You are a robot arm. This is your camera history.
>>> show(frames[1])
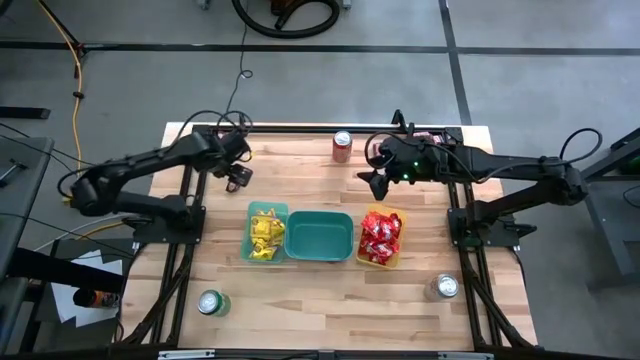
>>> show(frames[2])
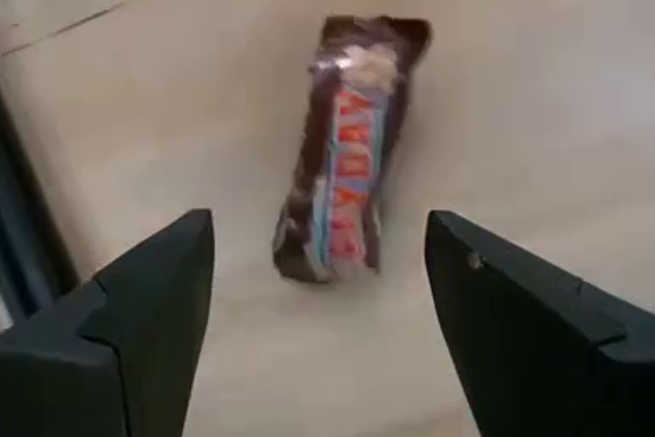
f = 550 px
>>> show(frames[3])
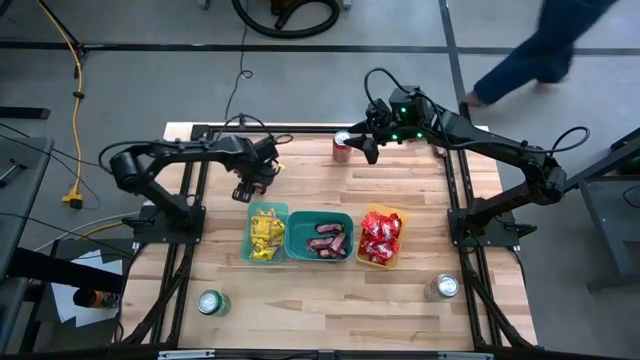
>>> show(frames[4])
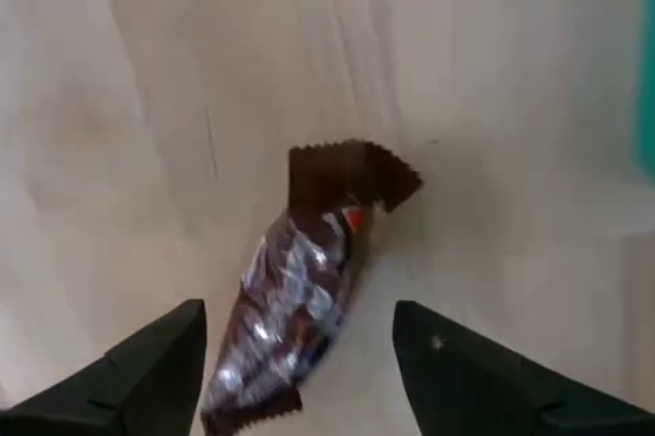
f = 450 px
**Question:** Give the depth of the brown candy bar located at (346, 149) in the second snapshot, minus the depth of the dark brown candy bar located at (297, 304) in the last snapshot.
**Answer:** 4.8 centimeters

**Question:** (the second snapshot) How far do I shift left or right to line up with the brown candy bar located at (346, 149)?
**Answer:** 1.1 centimeters right

